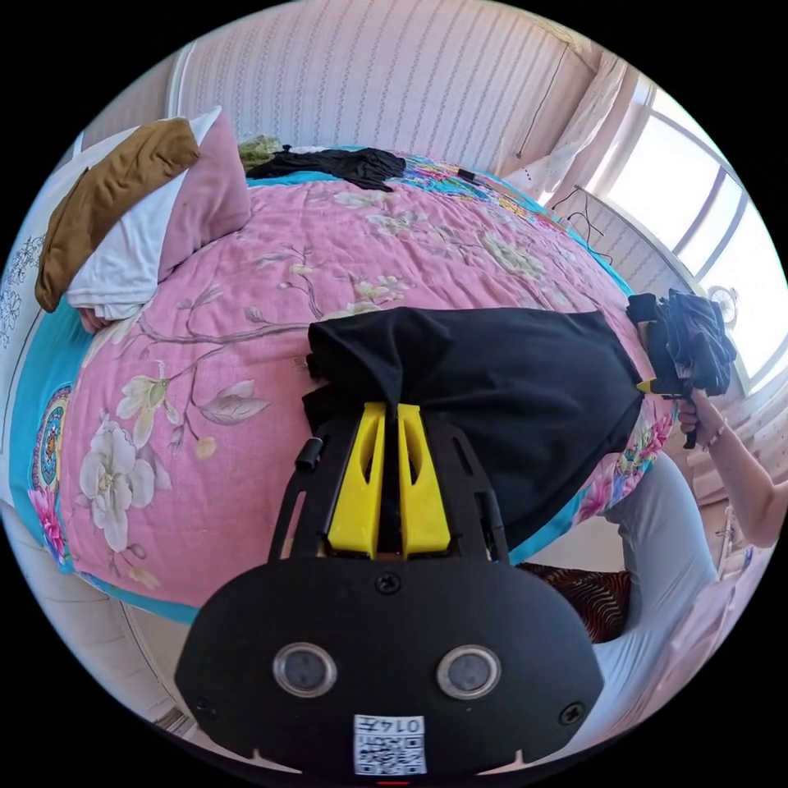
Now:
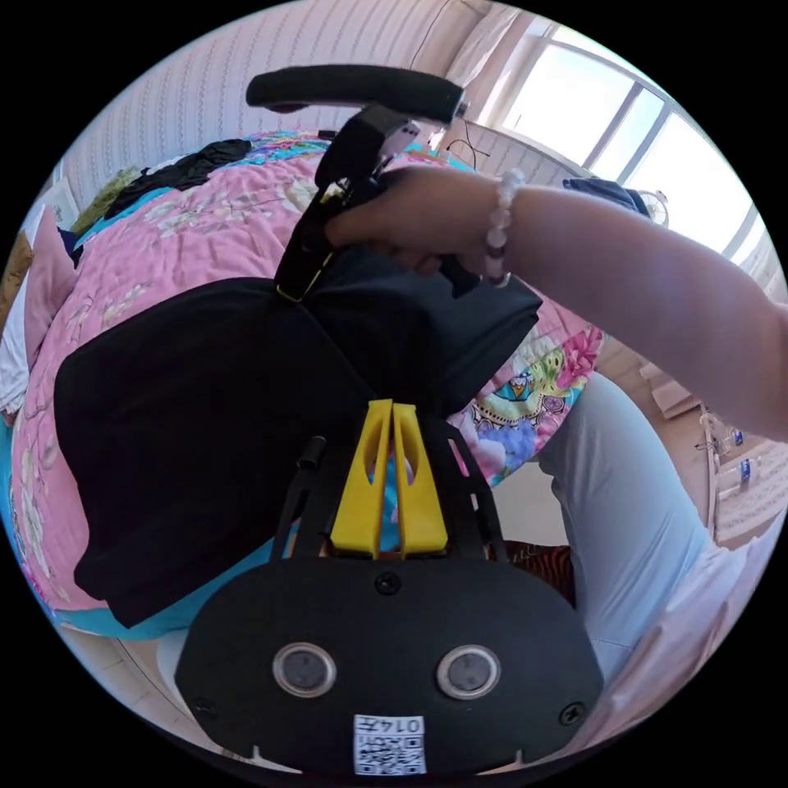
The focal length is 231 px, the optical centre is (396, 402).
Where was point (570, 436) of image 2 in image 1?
[642, 494]
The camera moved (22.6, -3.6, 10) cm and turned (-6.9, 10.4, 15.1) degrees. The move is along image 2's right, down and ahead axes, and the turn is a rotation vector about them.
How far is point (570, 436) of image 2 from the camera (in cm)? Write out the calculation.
Match in image 1: (642, 494)
Lens distortion: too large to triangulate
Estimated depth: about 32.0 cm
